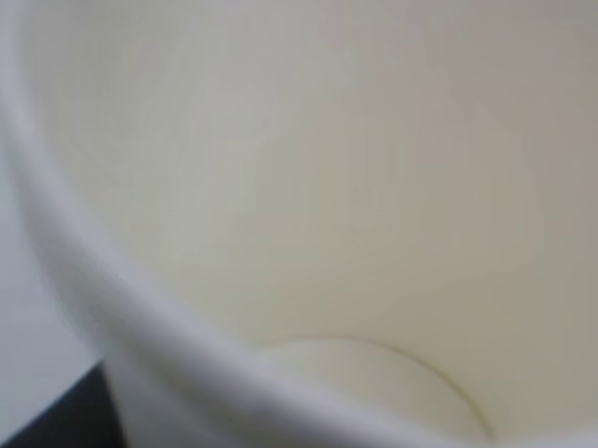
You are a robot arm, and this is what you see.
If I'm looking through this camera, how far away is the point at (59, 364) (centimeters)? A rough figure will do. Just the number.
25
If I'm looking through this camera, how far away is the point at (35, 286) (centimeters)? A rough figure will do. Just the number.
28
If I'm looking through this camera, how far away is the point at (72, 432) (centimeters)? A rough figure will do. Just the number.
9
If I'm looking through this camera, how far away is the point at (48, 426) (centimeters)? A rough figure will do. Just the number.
9
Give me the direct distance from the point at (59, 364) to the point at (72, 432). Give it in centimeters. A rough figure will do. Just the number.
18
